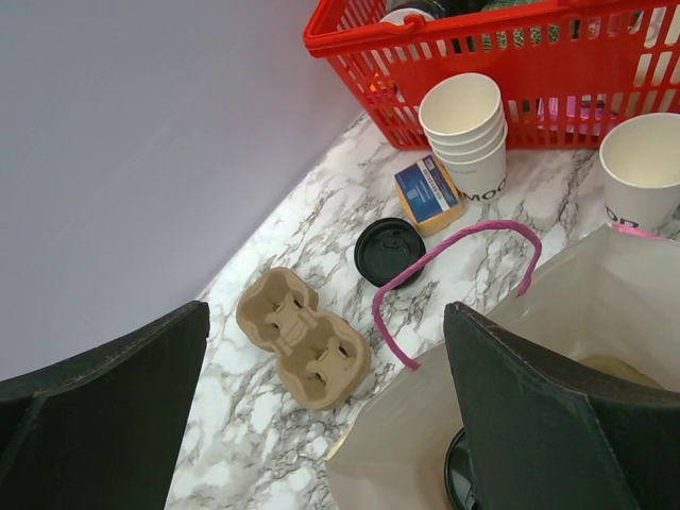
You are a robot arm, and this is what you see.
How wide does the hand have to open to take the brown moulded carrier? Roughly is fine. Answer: 9 centimetres
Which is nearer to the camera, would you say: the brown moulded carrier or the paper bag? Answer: the paper bag
